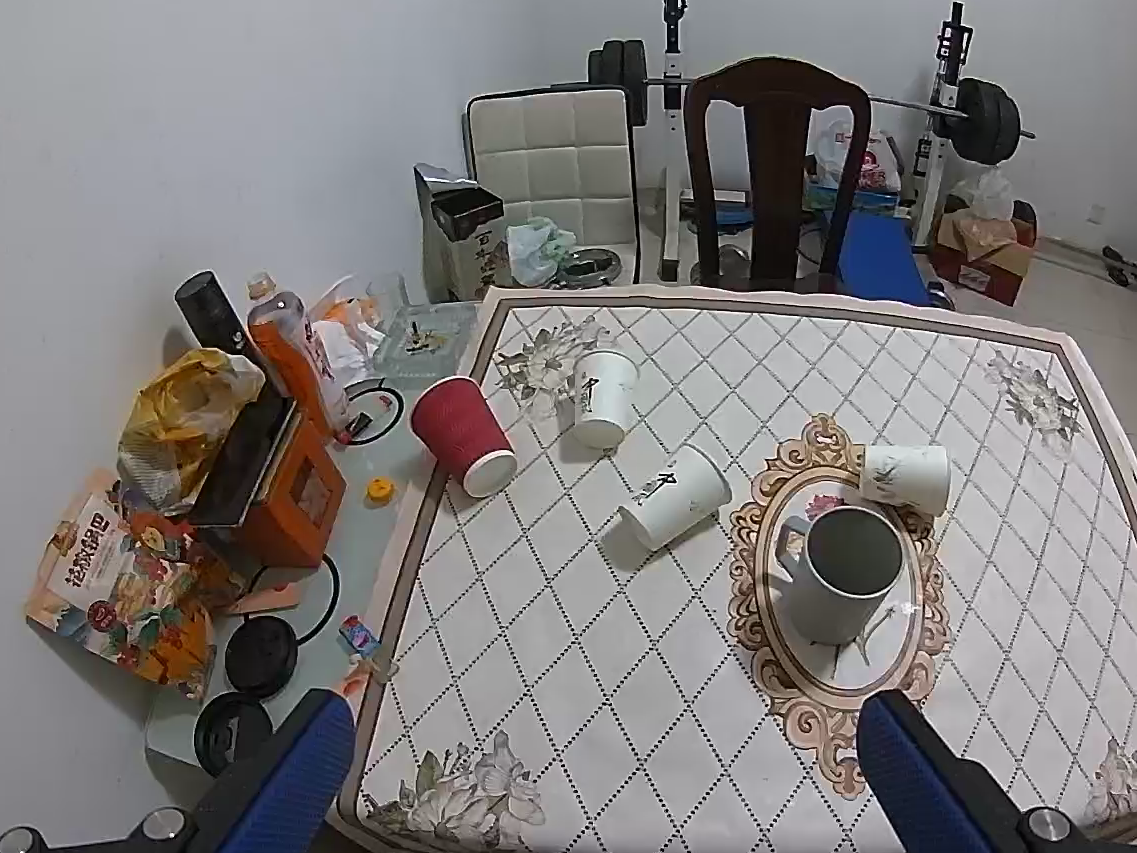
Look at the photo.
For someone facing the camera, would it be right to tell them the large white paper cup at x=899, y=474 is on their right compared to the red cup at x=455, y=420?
No.

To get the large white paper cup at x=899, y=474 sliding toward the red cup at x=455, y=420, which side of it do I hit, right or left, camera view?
Right.

